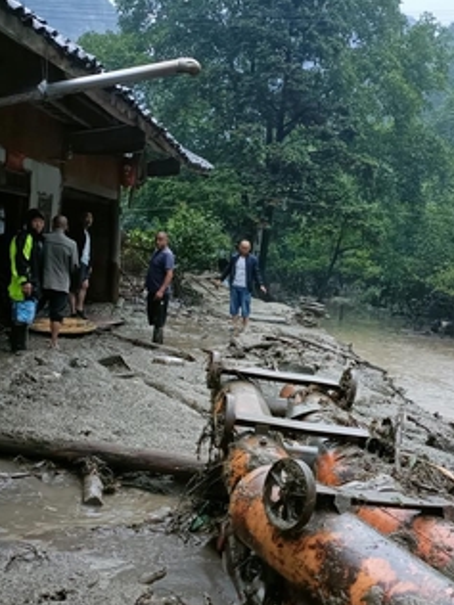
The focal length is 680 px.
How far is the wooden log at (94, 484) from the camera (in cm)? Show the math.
Edges: (92, 466), (92, 506)
True size ≈ 27.8 cm
Size in pixels = 506 - 466 = 40 px
Distance from the camera = focal length · true size / size in pixels = 680 · 27.8 / 40 = 472.6 cm
